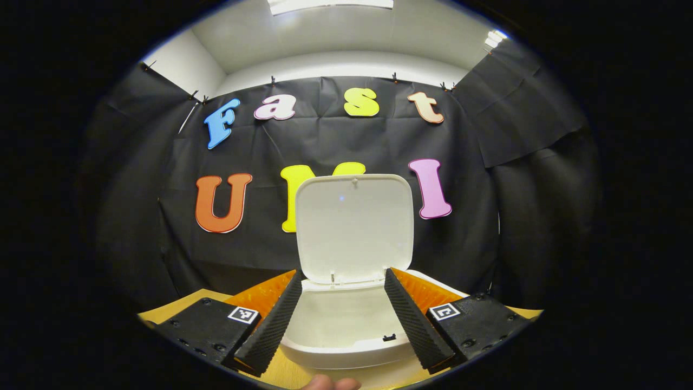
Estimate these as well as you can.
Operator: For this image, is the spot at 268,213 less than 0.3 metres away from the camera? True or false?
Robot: False.
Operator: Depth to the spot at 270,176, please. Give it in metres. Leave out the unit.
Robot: 0.668
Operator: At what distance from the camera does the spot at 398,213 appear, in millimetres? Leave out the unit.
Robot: 259
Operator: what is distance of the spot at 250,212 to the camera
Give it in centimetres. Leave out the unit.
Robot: 60.9
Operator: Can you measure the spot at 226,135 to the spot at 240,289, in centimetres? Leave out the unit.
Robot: 82.9
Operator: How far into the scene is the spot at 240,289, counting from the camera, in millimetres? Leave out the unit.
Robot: 508
